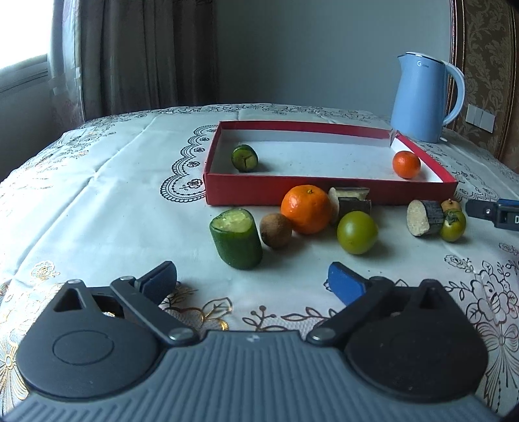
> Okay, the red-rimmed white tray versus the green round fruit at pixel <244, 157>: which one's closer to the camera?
Should be the green round fruit.
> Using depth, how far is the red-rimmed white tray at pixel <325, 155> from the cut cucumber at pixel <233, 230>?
It's about 0.234 meters.
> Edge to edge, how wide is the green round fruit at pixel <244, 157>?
That'd be about 0.032 meters.
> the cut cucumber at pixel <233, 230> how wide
0.030 meters or so.
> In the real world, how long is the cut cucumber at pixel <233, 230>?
About 0.043 meters.
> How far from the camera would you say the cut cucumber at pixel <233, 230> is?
Its depth is about 0.154 meters.
